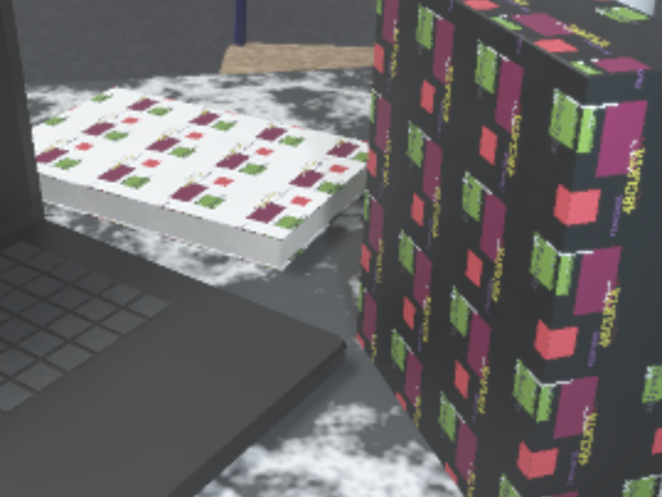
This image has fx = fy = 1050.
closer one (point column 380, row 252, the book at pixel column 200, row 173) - Point column 380, row 252
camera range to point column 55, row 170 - 65.1 centimetres
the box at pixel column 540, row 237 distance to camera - 35.7 centimetres
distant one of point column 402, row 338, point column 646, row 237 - Point column 402, row 338
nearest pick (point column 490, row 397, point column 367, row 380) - Point column 490, row 397
